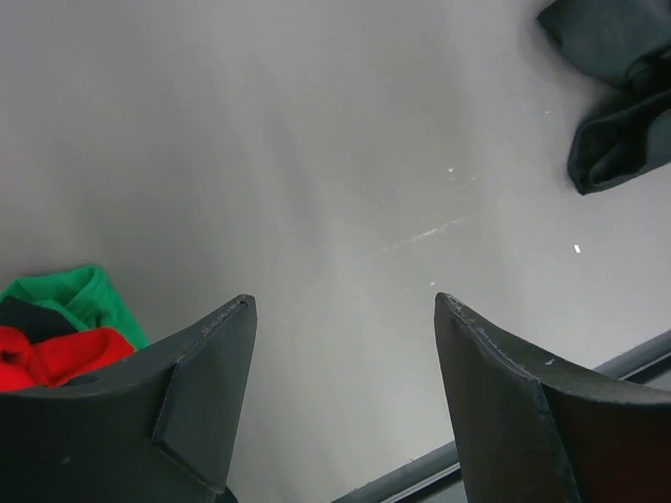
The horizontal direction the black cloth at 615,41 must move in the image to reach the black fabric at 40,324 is left.
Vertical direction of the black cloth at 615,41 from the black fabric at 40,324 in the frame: up
